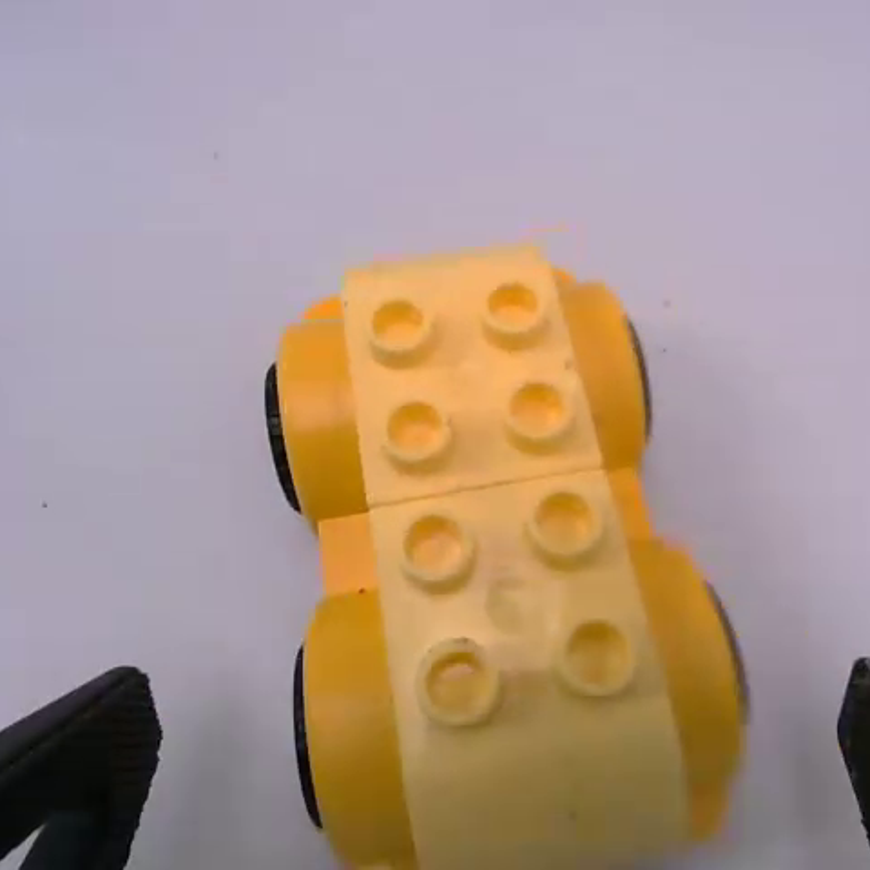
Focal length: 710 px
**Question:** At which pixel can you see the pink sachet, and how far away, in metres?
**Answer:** This photo doesn't show any pink sachet.

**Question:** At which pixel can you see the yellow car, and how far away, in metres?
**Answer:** (506, 600), 0.086 m

